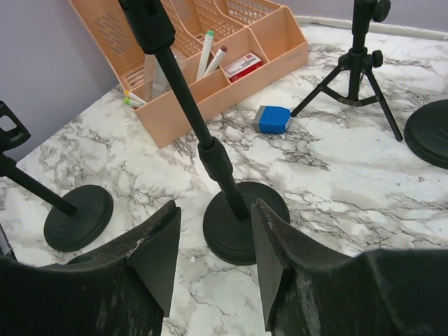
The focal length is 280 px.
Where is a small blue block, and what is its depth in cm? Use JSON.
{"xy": [273, 119], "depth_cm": 42.0}
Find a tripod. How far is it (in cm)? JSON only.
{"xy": [358, 62], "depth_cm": 34.9}
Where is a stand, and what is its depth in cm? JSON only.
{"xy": [227, 222], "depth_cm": 33.9}
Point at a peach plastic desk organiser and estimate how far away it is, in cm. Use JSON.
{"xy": [262, 27], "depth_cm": 49.6}
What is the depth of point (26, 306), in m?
0.041
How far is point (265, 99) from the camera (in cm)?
48.7
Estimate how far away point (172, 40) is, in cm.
16.1
